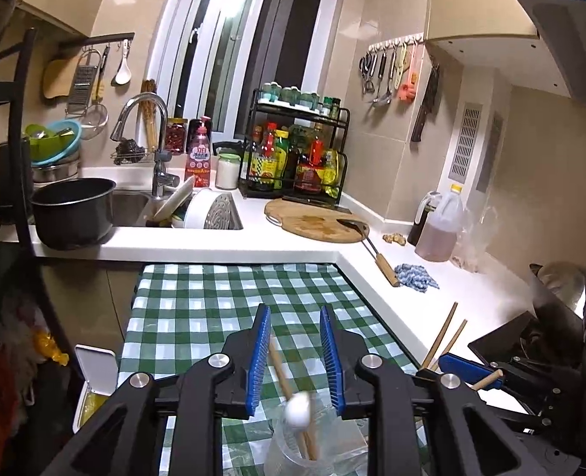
Question: What distance separates pixel (167, 137) from the camera? Measure in millimetres.
Answer: The depth is 928 mm.

Question: Give me the depth of pixel (102, 245). Measure in millimetres.
Answer: Its depth is about 474 mm.

Question: Is pixel (88, 268) out past 1000 mm from the camera? True or false?
Answer: False

